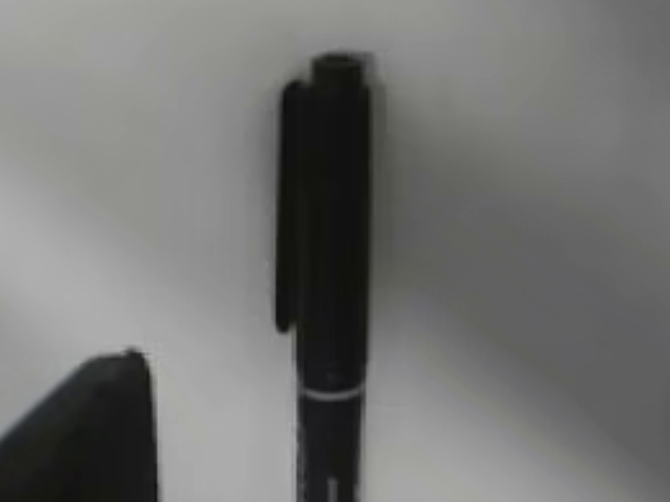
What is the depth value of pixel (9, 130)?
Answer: 19.1 centimeters, roughly.
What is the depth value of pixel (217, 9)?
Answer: 18.3 centimeters, roughly.
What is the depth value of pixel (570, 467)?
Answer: 20.6 centimeters, roughly.
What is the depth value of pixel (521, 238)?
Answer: 19.3 centimeters, roughly.
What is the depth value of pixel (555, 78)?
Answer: 18.4 centimeters, roughly.
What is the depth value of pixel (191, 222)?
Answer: 19.5 centimeters, roughly.
